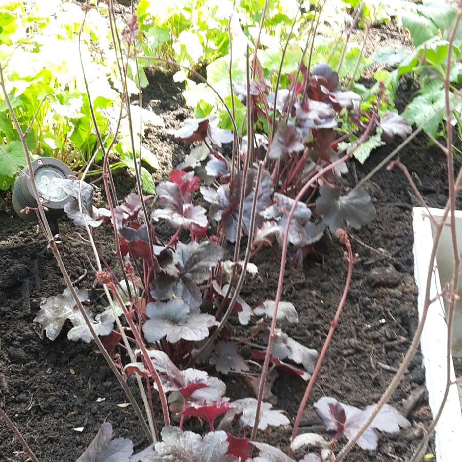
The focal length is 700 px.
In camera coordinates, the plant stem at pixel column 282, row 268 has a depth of 74 cm.
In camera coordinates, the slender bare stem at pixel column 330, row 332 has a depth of 73 cm.
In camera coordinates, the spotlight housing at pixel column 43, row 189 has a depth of 105 cm.
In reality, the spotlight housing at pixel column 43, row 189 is 8 cm wide.
